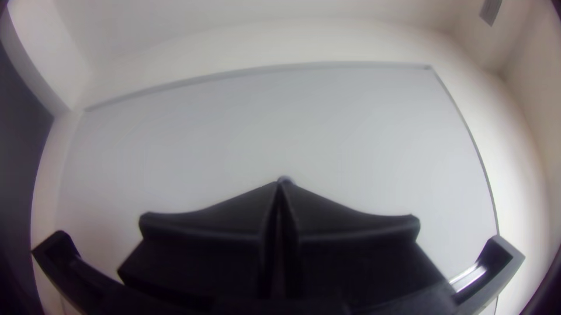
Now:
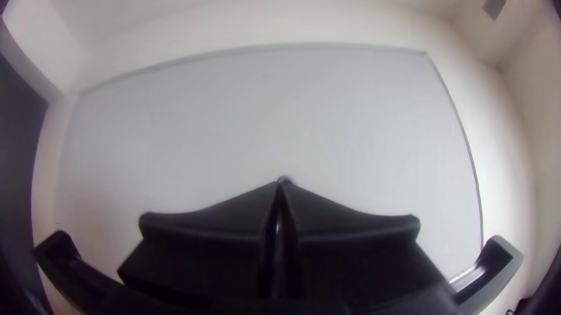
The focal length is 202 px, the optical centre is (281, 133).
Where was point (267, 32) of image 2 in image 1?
[274, 53]
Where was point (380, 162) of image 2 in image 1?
[393, 176]
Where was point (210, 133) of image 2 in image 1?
[218, 153]
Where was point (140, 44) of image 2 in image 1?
[147, 65]
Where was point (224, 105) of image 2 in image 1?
[232, 125]
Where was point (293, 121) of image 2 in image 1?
[302, 139]
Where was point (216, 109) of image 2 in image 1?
[224, 128]
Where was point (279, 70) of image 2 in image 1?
[287, 90]
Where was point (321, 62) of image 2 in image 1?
[327, 80]
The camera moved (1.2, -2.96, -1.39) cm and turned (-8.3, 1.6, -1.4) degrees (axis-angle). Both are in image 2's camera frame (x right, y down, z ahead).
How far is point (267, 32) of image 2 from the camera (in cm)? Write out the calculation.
Same point in image 1: (274, 53)
Lens distortion: too large to triangulate
Depth by eye ≈ 71.1 cm
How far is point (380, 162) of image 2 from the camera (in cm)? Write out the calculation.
Same point in image 1: (393, 176)
Lens distortion: too large to triangulate
Depth by eye ≈ 52.9 cm
